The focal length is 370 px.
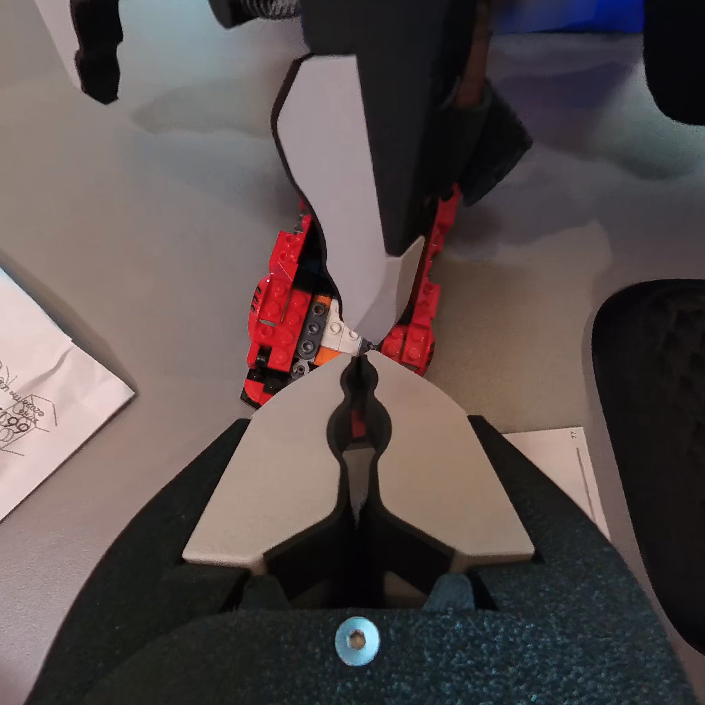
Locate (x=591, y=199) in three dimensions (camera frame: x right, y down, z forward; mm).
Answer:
(142, -88, 225)

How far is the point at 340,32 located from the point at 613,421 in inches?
7.50

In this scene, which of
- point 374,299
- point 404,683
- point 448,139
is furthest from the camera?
point 374,299

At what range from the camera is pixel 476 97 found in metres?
0.085

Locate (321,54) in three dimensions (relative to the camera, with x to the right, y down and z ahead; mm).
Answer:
(-5, -53, 72)

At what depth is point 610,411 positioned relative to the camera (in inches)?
6.98

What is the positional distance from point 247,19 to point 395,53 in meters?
0.039

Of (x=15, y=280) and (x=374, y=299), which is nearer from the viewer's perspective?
(x=374, y=299)

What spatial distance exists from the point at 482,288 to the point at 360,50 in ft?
0.460

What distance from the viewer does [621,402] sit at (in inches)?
6.86

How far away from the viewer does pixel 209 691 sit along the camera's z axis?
1.66 inches

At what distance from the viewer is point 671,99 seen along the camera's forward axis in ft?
0.622

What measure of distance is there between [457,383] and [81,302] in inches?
6.31

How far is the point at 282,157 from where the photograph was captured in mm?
95

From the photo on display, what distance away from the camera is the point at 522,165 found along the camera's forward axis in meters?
0.222

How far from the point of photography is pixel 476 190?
0.373 ft

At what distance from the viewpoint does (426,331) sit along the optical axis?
0.150 meters

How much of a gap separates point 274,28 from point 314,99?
0.606 ft

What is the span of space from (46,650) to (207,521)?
4.10 inches

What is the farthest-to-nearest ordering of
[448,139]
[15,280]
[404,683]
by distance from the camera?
[15,280], [448,139], [404,683]

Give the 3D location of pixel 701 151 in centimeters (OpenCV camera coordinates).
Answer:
(23.8, -13.4, 26.0)

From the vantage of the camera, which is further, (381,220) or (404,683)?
(381,220)

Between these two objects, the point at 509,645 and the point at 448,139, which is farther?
the point at 448,139
